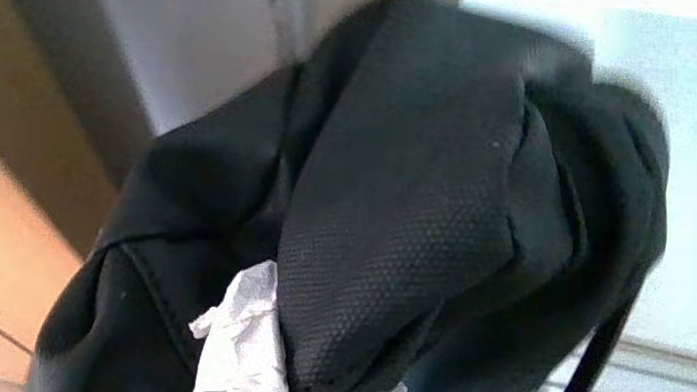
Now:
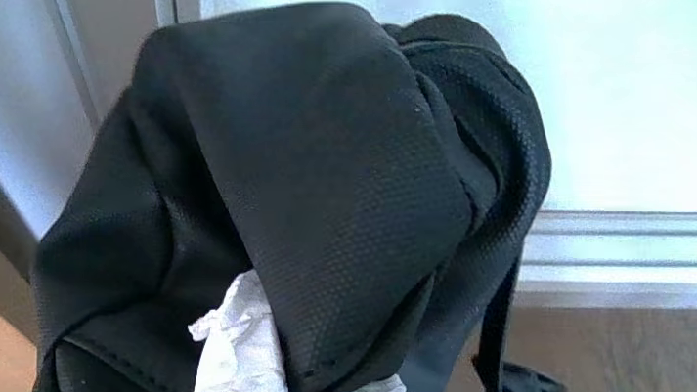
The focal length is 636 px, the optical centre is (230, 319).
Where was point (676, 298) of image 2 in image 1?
out of view
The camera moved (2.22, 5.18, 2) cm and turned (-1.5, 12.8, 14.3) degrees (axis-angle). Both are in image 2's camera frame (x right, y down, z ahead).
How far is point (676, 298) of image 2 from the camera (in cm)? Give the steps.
Same point in image 1: out of view, so can't triangulate
Depth ≈ 80.2 cm
